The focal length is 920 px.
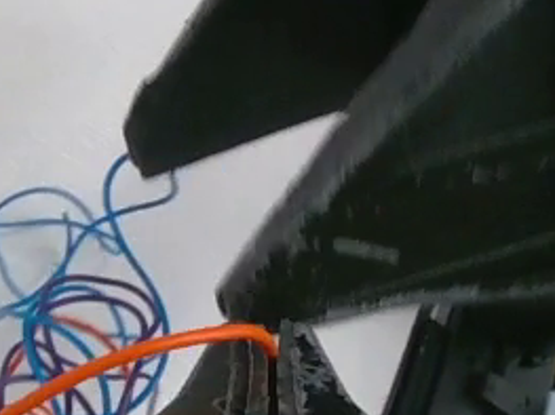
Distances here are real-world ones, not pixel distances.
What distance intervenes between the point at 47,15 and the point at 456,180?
0.32 m

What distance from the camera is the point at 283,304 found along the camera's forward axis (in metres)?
0.15

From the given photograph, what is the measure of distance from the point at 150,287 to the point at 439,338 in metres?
0.17

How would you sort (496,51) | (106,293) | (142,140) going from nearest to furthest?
(496,51) < (142,140) < (106,293)

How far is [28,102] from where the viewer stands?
1.328ft

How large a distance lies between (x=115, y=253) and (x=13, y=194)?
49mm

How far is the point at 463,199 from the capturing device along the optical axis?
0.506 ft

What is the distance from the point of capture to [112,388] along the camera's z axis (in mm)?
374

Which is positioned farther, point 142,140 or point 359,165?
point 142,140

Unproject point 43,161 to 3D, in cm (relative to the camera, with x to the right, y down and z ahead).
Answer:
(-10.1, -2.0, 39.8)

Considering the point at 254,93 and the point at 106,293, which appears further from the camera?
the point at 106,293

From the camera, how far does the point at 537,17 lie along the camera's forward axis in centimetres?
14.2

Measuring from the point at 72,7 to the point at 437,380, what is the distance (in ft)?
0.84

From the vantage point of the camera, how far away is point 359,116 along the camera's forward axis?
0.15 m

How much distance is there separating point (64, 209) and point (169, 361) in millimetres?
79

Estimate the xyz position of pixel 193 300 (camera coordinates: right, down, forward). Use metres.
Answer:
(-0.038, 0.042, 0.411)

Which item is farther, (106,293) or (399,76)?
(106,293)

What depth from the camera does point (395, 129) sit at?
145 mm

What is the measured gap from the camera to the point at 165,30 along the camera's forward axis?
46.0cm

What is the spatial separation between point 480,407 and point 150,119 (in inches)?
11.98

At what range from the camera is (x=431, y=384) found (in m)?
0.46

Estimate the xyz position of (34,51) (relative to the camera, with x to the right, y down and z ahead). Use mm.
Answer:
(-110, -70, 417)

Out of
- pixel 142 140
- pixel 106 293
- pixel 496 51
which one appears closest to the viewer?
pixel 496 51
